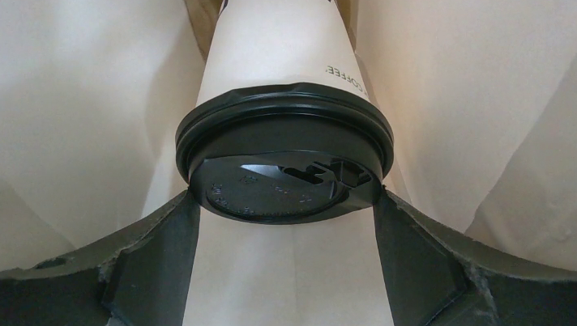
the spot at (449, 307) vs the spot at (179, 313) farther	spot at (179, 313)
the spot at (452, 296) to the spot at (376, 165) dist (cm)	6.0
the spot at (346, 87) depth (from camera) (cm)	13.8
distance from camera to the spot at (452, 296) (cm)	7.7
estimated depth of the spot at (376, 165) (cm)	13.0
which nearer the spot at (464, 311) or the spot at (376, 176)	spot at (464, 311)
